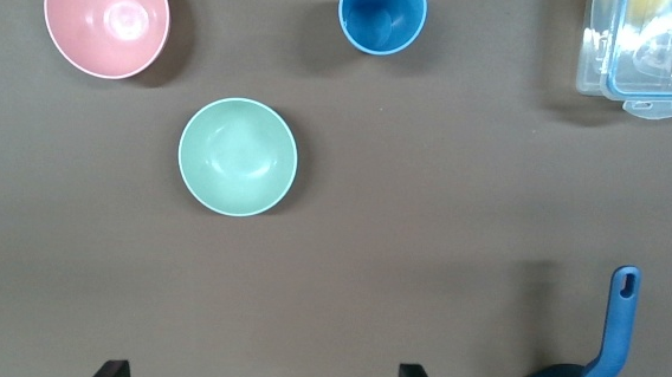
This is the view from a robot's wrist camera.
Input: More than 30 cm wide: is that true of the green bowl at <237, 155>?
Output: no
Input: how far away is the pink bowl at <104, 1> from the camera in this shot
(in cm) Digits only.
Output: 52
